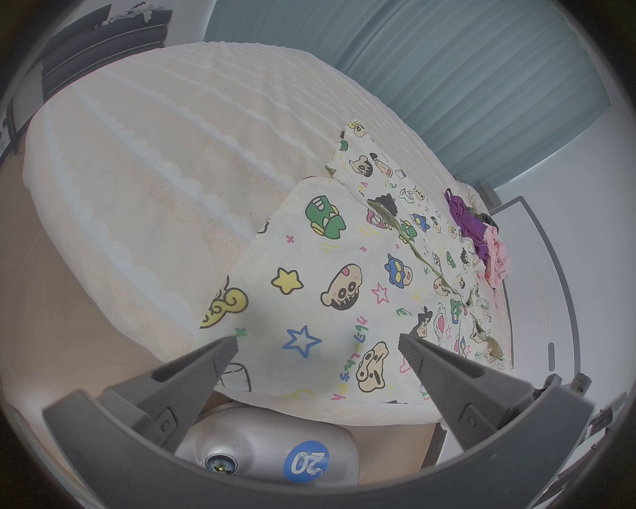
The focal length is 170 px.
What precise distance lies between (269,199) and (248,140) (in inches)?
3.58

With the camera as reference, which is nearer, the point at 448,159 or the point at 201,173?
the point at 201,173

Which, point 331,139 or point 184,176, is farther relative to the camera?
point 331,139

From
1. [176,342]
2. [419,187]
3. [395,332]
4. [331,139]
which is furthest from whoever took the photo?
[419,187]

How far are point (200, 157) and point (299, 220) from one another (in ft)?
0.38

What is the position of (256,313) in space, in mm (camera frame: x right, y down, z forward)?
(-41, 40, 110)

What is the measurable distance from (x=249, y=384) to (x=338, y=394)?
0.235ft

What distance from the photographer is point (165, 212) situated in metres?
0.10

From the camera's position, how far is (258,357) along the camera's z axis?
0.332ft

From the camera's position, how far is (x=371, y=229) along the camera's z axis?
20.1 centimetres

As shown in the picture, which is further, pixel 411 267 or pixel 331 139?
pixel 331 139

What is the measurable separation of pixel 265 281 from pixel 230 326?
0.04 m

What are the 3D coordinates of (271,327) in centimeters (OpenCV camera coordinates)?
(-3.2, 5.1, 11.1)

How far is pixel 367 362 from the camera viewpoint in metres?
0.14

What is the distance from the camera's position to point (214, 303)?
100mm

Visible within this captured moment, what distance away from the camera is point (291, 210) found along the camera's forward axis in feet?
0.52

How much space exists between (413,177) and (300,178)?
387mm

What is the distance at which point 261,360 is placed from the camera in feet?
0.33

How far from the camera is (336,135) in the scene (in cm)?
27.8

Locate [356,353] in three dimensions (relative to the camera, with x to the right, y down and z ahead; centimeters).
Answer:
(3.4, 8.5, 13.5)

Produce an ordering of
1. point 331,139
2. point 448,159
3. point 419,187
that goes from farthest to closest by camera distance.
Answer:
point 448,159 → point 419,187 → point 331,139

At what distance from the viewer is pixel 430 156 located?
79.0 centimetres

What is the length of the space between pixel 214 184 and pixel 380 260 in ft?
0.61
